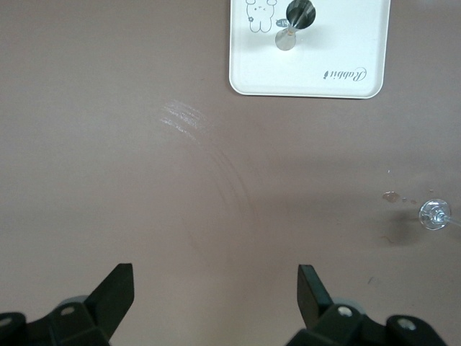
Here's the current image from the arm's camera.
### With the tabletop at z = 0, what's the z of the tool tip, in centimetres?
42.3 cm

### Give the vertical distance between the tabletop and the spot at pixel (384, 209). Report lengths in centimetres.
0.0 cm

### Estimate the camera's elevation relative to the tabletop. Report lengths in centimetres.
57.7 cm

